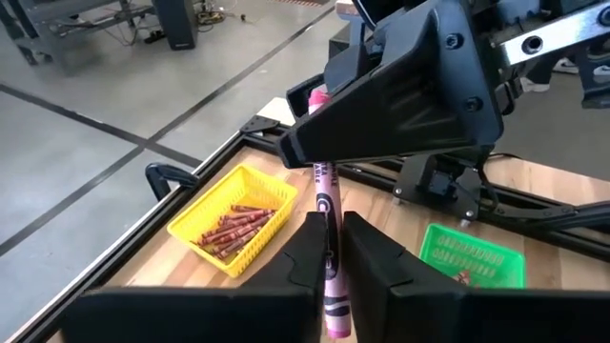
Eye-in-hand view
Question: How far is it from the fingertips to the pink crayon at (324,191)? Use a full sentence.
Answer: The gap between the jaw tips and the pink crayon at (324,191) is about 16 millimeters.

